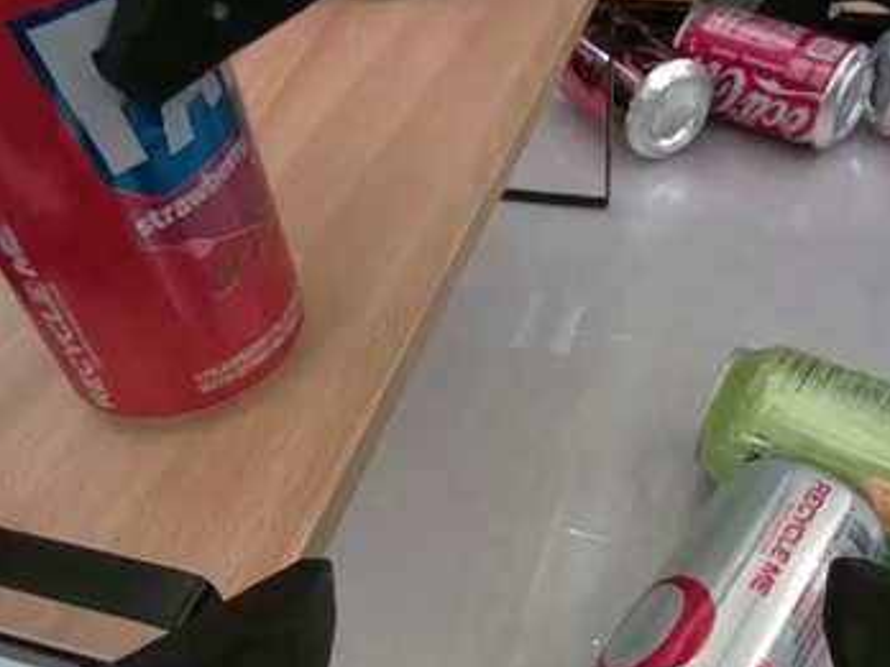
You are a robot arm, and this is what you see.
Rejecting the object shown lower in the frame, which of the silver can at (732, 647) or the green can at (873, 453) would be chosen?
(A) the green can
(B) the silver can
(A) the green can
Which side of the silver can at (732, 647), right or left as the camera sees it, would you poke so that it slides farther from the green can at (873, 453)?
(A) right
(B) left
(A) right
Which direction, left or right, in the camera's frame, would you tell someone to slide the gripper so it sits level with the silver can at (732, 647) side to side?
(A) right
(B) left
(A) right
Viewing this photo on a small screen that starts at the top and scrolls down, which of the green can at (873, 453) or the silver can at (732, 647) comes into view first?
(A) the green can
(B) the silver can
(A) the green can
